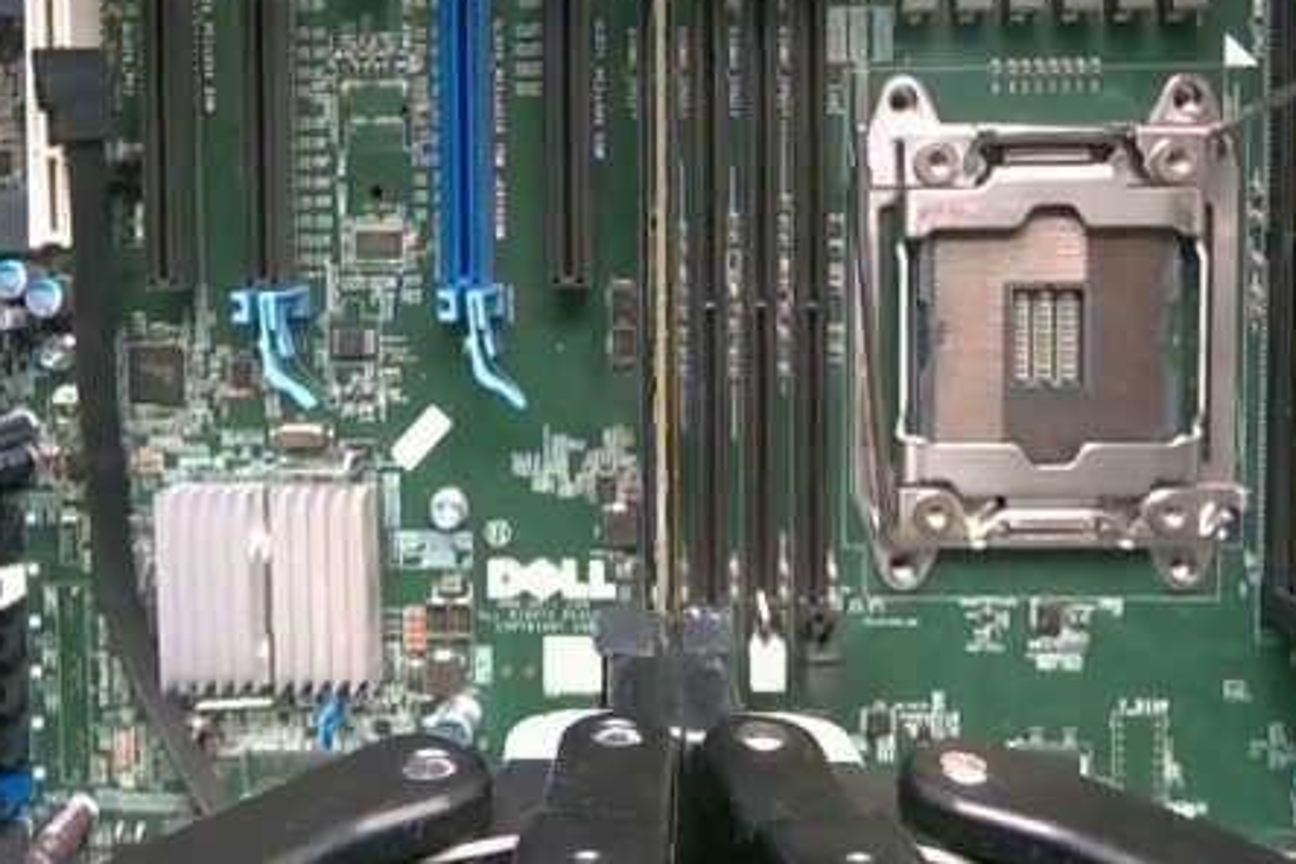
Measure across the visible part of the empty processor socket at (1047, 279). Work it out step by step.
Physical size ≈ 8.3 cm
Opposite edges: (1047, 126), (1047, 547)
Apparent size = 547 - 126 = 421 px
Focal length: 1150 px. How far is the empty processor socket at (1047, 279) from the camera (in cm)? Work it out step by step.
Distance from the camera = focal length × physical size / apparent size = 1150 × 8.3 / 421 = 22.7 cm
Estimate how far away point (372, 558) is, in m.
0.24
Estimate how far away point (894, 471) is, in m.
0.23
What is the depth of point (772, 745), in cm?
10.8
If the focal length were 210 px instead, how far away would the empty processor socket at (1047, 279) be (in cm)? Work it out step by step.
Distance from the camera = focal length × physical size / apparent size = 210 × 8.3 / 421 = 4.1 cm
